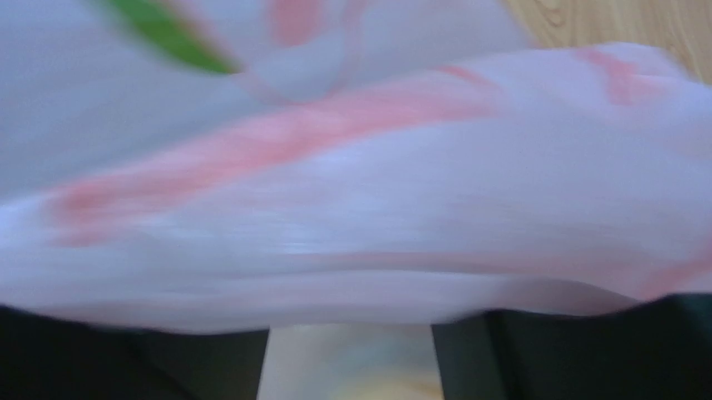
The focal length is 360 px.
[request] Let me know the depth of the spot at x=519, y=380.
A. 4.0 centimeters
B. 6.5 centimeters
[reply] B
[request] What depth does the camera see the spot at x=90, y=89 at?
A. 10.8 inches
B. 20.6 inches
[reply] A
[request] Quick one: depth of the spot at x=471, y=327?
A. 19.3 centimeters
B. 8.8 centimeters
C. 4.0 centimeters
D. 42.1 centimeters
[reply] B
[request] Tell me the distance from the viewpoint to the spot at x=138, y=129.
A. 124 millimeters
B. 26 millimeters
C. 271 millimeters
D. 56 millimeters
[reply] C
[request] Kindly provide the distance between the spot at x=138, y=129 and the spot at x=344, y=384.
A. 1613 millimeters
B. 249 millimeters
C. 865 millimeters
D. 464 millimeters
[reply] B
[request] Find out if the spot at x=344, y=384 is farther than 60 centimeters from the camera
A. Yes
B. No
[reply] B
